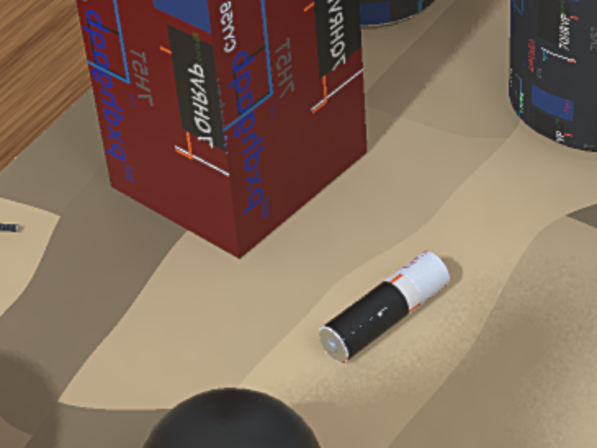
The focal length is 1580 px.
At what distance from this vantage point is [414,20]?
67.8 centimetres

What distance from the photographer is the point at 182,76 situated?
1.745 feet

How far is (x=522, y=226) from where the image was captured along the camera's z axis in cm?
57.9

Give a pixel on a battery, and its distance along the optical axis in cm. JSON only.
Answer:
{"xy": [383, 306], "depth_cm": 53.5}

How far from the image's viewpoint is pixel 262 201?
571mm
